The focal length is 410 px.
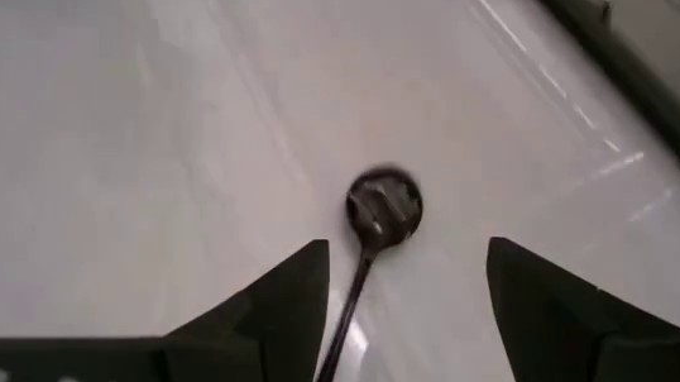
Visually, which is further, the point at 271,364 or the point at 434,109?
the point at 434,109

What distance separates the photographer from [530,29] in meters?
0.32

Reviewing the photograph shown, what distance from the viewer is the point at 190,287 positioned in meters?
0.20

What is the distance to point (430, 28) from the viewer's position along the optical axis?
306 millimetres

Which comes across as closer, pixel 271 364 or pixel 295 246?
pixel 271 364

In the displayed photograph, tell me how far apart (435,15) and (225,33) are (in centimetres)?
15.9

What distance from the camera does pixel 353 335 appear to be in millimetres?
194

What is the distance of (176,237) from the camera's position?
0.21 meters

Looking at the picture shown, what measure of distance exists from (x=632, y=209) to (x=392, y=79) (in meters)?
0.17

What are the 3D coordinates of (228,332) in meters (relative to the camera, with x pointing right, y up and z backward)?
(-0.017, -0.021, -0.062)

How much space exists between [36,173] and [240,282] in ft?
0.39

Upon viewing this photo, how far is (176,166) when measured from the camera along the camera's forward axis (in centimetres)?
22.6

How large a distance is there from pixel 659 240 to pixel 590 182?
2.01 inches

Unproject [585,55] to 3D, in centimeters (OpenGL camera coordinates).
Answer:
(19.2, 10.6, -30.5)

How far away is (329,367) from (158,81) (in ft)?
0.63

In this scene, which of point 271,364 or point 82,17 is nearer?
point 271,364

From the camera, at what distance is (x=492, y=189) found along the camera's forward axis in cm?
24.2

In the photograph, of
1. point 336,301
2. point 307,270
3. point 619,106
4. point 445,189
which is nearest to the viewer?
point 307,270

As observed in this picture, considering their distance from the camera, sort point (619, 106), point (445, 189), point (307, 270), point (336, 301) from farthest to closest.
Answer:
point (619, 106)
point (445, 189)
point (336, 301)
point (307, 270)

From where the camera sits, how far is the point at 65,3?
27.1 cm

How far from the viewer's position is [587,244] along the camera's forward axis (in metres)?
0.23

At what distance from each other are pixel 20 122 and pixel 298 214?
0.518ft

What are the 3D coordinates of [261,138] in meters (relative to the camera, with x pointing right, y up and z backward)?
(-0.046, 0.031, -0.242)
